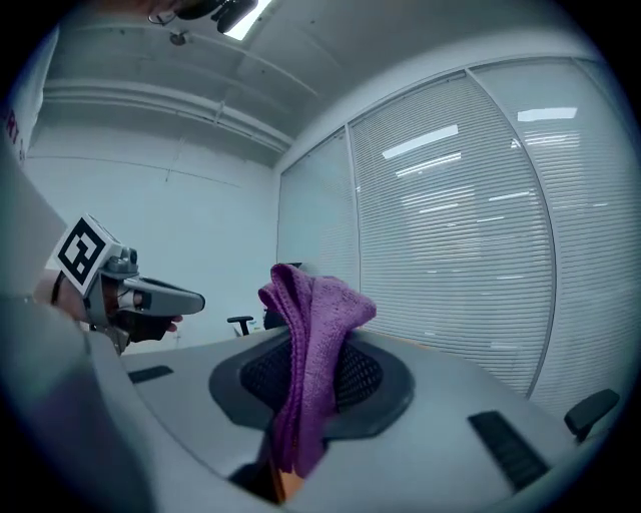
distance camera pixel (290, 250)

It's 166.2 cm away.

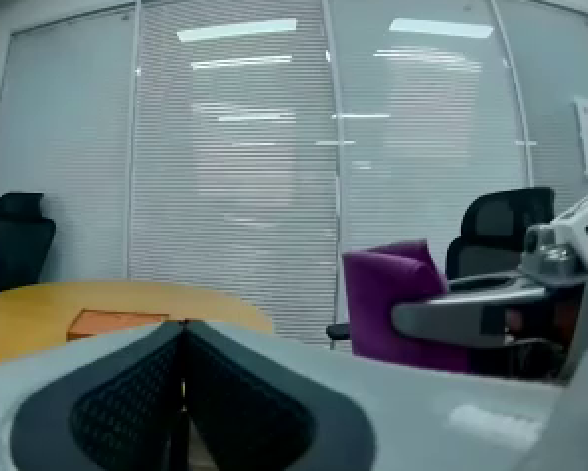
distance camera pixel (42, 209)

It's 141.9 cm away.

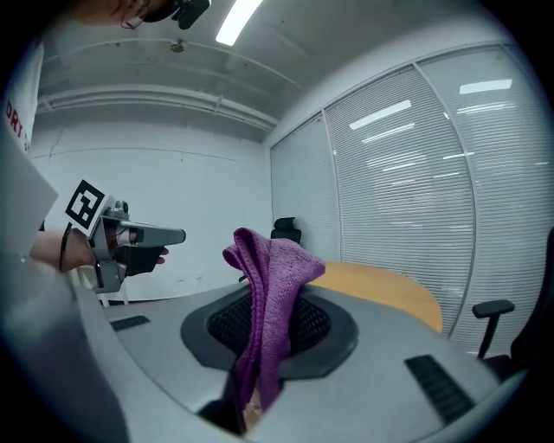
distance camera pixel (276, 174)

It's 207.2 cm away.

